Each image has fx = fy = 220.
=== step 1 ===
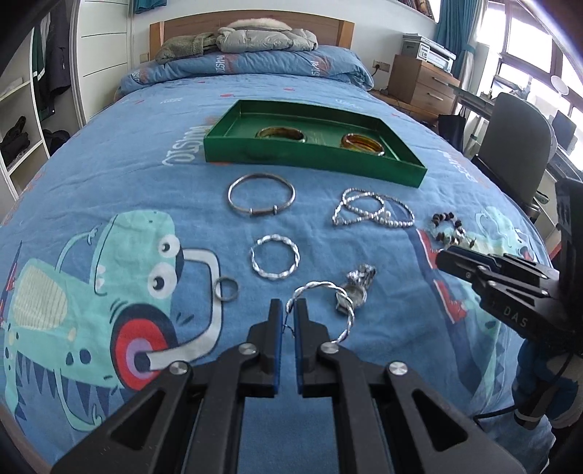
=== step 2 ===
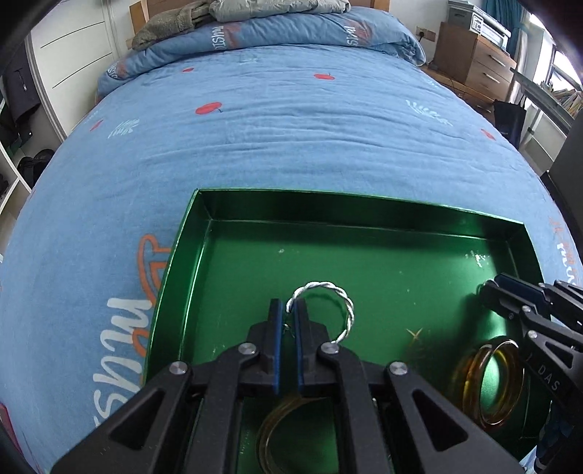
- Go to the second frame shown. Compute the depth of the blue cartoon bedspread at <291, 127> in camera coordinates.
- 24.1 cm.
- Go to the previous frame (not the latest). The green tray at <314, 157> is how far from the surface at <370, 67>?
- 196.6 cm.
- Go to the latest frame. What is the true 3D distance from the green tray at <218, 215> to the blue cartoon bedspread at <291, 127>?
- 15.4 cm.
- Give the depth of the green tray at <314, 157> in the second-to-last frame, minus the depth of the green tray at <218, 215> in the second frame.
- 10.0 cm.
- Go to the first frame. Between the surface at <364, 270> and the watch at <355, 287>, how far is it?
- 1.8 cm.
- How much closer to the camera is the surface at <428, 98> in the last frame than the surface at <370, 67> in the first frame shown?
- 103.8 cm.
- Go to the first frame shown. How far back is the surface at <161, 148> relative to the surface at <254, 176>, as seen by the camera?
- 3.8 cm.
